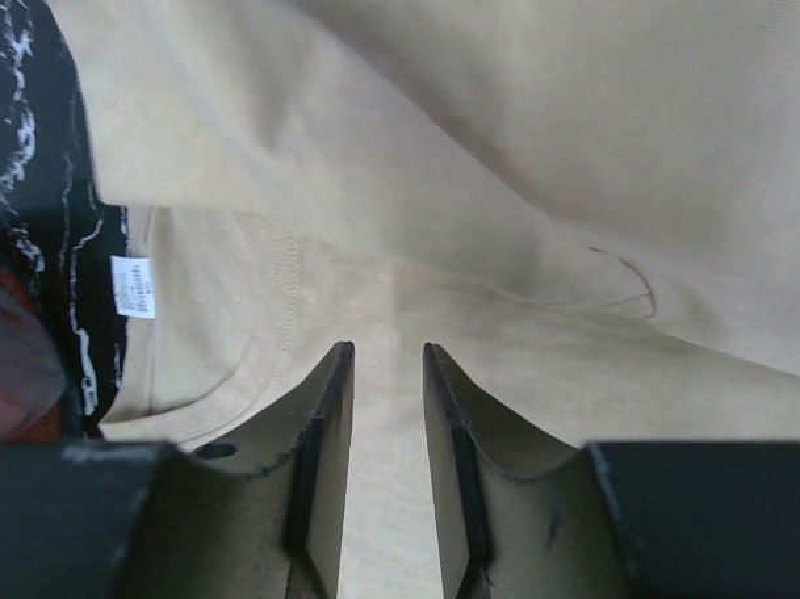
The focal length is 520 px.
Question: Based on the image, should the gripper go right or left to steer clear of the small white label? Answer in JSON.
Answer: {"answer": "right"}

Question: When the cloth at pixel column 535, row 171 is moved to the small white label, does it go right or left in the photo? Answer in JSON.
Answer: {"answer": "left"}

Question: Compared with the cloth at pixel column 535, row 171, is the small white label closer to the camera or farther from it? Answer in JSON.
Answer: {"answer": "farther"}

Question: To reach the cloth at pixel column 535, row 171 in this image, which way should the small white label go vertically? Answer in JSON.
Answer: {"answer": "up"}

